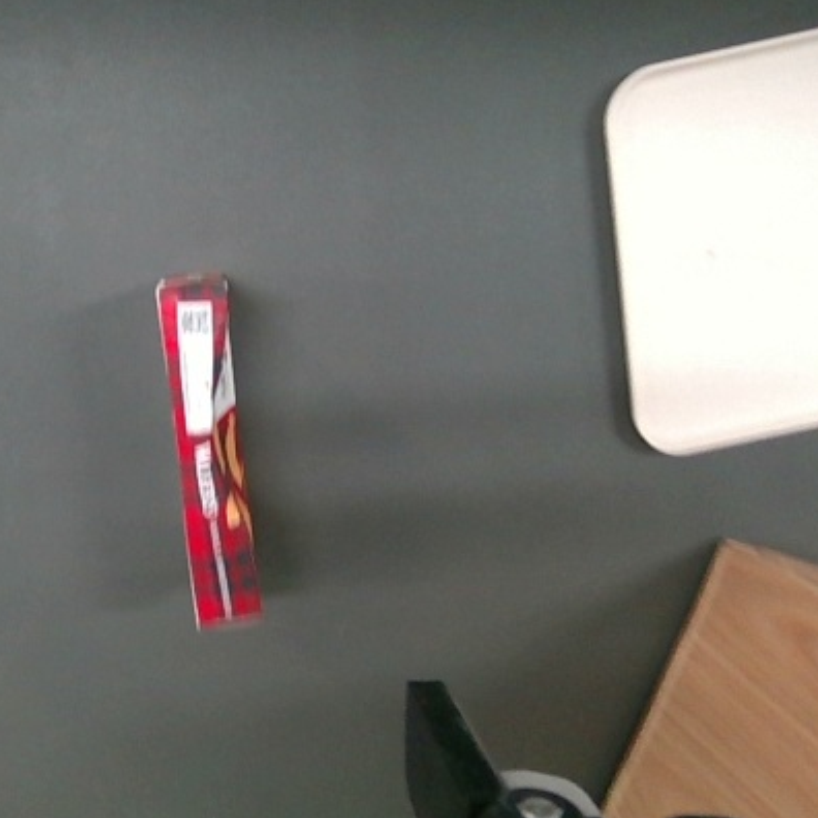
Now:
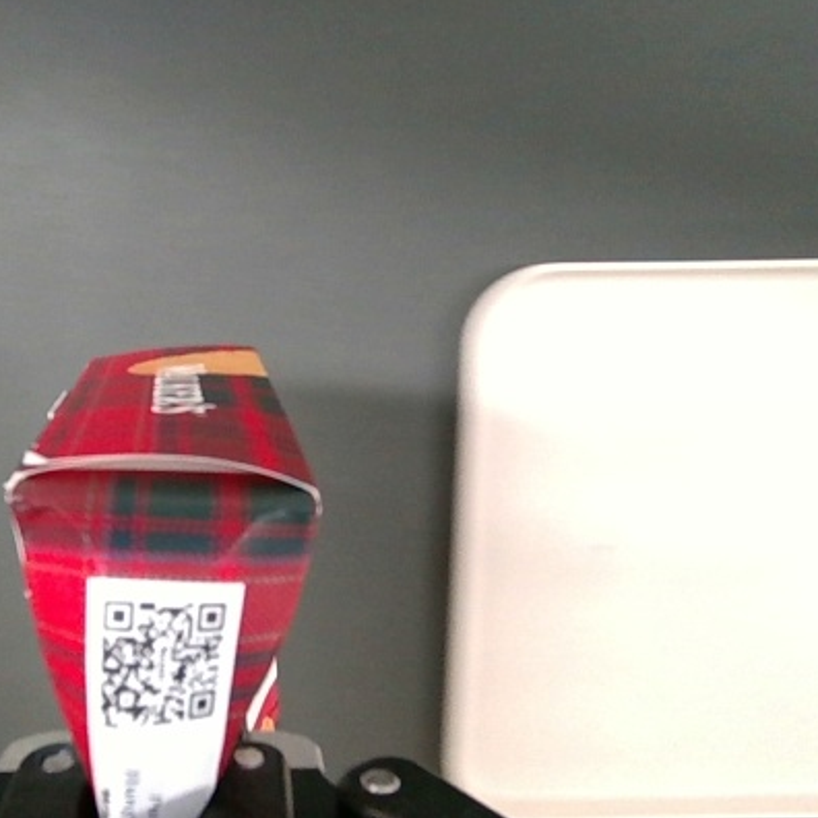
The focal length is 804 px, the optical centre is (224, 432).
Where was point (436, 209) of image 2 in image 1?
[576, 45]
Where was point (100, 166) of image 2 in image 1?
[359, 60]
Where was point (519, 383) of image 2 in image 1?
[647, 149]
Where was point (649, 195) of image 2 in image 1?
[714, 6]
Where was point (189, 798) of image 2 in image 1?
moved
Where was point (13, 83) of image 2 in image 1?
[298, 17]
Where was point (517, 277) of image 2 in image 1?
[635, 79]
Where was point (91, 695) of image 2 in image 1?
moved
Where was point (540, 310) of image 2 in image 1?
[653, 98]
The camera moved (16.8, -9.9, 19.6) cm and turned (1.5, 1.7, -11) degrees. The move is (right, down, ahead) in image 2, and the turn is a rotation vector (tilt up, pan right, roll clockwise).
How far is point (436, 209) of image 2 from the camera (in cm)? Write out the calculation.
Same point in image 1: (576, 45)
Lens distortion: small
Without the rotation = (576, 45) rotated by (-1.5, -1.7, 11) degrees = (608, 145)
Disparity in x = 608 - 436 = 172 px
Pixels from centre = 608 - 224 = 384 px
Depth = (focal length · move right - pixels from centre · move ahead) / disparity = (804 · 16.8 - 384 · 19.6) / 172 = (13507.2 - 7526.4) / 172 = 5980.8 / 172 = 34.8 cm
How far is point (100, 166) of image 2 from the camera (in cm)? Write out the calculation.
Same point in image 1: (359, 60)
Lens distortion: small
Without the rotation = (359, 60) rotated by (-1.5, -1.7, 11) degrees = (399, 117)
Disparity in x = 399 - 100 = 299 px
Pixels from centre = 399 - 224 = 175 px
Depth = (focal length · move right - pixels from centre · move ahead) / disparity = (804 · 16.8 - 175 · 19.6) / 299 = (13507.2 - 3430) / 299 = 10077.2 / 299 = 33.7 cm
